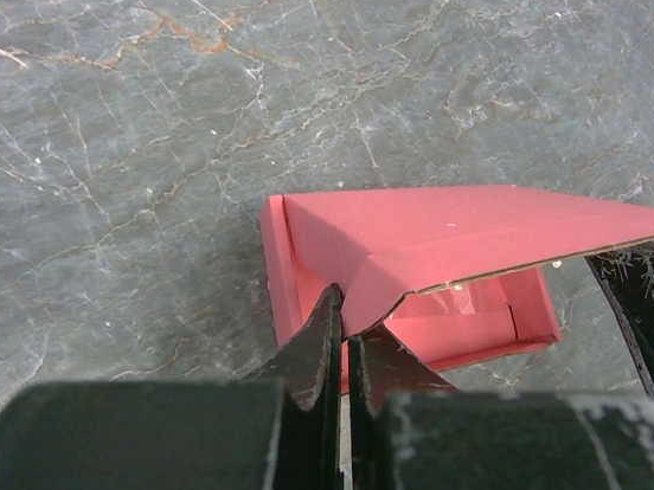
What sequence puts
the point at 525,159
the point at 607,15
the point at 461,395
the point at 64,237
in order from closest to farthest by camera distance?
the point at 461,395
the point at 64,237
the point at 525,159
the point at 607,15

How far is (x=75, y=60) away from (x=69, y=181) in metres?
0.054

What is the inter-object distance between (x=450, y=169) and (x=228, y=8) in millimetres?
140

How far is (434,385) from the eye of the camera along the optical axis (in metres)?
0.078

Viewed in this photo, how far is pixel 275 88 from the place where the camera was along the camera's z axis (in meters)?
0.227

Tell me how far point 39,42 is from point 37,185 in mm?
63

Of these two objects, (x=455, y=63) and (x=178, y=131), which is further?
(x=455, y=63)

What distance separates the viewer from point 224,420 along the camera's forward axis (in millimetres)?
33

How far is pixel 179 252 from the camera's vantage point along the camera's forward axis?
19.2cm

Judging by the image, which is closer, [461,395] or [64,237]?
[461,395]

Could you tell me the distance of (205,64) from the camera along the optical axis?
0.218 m

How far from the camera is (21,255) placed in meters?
0.174

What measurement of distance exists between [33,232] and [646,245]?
22.5 cm

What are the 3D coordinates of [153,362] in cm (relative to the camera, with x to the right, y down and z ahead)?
(-6.5, 4.4, 17.9)

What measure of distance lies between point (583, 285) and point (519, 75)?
139 mm

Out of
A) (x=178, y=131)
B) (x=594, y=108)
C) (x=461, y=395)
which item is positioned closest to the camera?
(x=461, y=395)

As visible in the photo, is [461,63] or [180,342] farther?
[461,63]

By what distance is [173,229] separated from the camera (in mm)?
194

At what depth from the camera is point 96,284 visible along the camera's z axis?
179 millimetres

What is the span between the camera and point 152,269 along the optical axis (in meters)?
0.187

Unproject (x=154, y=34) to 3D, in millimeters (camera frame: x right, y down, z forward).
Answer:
(-78, -96, 214)

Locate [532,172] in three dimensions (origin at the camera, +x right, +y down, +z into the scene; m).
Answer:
(0.124, -0.044, 0.272)

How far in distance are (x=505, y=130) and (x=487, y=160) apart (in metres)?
0.027
